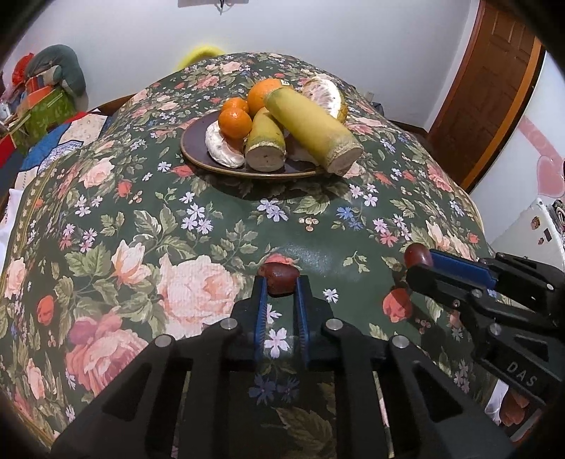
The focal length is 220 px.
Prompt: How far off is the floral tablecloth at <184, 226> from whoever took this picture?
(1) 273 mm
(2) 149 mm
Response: 2

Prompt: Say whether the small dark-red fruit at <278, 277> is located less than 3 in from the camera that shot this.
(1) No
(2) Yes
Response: 1

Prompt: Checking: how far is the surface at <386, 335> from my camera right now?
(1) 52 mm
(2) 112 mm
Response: 2

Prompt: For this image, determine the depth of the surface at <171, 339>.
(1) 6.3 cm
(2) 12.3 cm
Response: 1

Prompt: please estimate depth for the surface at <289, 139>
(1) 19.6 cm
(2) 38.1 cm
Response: 1

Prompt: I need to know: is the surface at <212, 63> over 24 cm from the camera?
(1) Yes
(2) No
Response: 1

